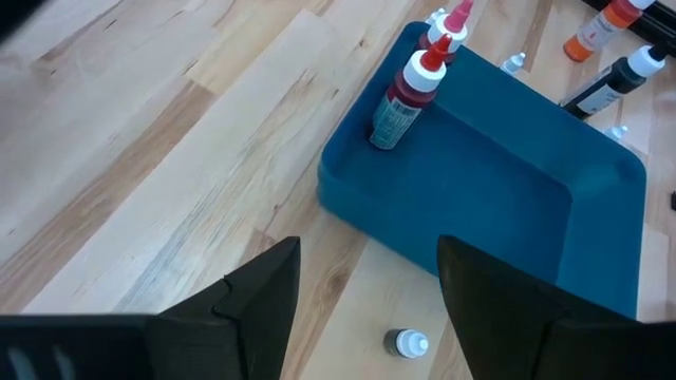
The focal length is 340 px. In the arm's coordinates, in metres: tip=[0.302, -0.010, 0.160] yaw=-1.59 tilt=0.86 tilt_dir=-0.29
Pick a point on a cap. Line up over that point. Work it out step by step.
Cap: pixel (644, 63)
Spot straight below the gripper: (290, 317)
Gap right in the picture: about 0.313 m
Gap up in the picture: about 0.228 m
Picture right, in the arm's axes = (cos(yaw), sin(yaw)) = (cos(-1.59), sin(-1.59)) = (-0.019, -1.000)
Picture up, in the arm's axes = (-sin(yaw), cos(yaw)) = (1.000, -0.019)
Move = gap right * picture right + gap up * picture up = 0.313 * (-0.019, -1.000) + 0.228 * (1.000, -0.019) = (0.222, -0.317) m
Goal = tip + move = (0.302, -0.010) + (0.222, -0.317) = (0.524, -0.327) m
Distance to move = sqrt(0.222^2 + (-0.317)^2) = 0.387 m
Lined up already (within 0.02 m)? 0.387 >= 0.02, so no
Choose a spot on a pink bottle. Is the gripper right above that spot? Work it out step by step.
Pink bottle: pixel (449, 22)
Spot straight below the gripper: (290, 317)
Gap right in the picture: about 0.089 m
Gap up in the picture: about 0.200 m
Picture right, in the arm's axes = (cos(yaw), sin(yaw)) = (cos(-1.59), sin(-1.59)) = (-0.019, -1.000)
Picture up, in the arm's axes = (-sin(yaw), cos(yaw)) = (1.000, -0.019)
Move = gap right * picture right + gap up * picture up = 0.089 * (-0.019, -1.000) + 0.200 * (1.000, -0.019) = (0.198, -0.093) m
Goal = tip + move = (0.302, -0.010) + (0.198, -0.093) = (0.500, -0.103) m
Distance to move = sqrt(0.198^2 + (-0.093)^2) = 0.219 m
Lined up (within 0.02 m)? 0.219 >= 0.02, so no
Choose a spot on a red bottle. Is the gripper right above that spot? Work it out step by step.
Red bottle: pixel (412, 91)
Spot straight below the gripper: (290, 317)
Gap right in the picture: about 0.065 m
Gap up in the picture: about 0.147 m
Picture right, in the arm's axes = (cos(yaw), sin(yaw)) = (cos(-1.59), sin(-1.59)) = (-0.019, -1.000)
Picture up, in the arm's axes = (-sin(yaw), cos(yaw)) = (1.000, -0.019)
Move = gap right * picture right + gap up * picture up = 0.065 * (-0.019, -1.000) + 0.147 * (1.000, -0.019) = (0.146, -0.068) m
Goal = tip + move = (0.302, -0.010) + (0.146, -0.068) = (0.448, -0.078) m
Distance to move = sqrt(0.146^2 + (-0.068)^2) = 0.161 m
Lined up (within 0.02 m)? 0.161 >= 0.02, so no
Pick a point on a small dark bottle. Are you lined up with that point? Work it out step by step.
Small dark bottle: pixel (623, 77)
Spot straight below the gripper: (290, 317)
Gap right in the picture: about 0.310 m
Gap up in the picture: about 0.228 m
Picture right, in the arm's axes = (cos(yaw), sin(yaw)) = (cos(-1.59), sin(-1.59)) = (-0.019, -1.000)
Picture up, in the arm's axes = (-sin(yaw), cos(yaw)) = (1.000, -0.019)
Move = gap right * picture right + gap up * picture up = 0.310 * (-0.019, -1.000) + 0.228 * (1.000, -0.019) = (0.222, -0.314) m
Goal = tip + move = (0.302, -0.010) + (0.222, -0.314) = (0.524, -0.324) m
Distance to move = sqrt(0.222^2 + (-0.314)^2) = 0.385 m
Lined up (within 0.02 m)? 0.385 >= 0.02, so no
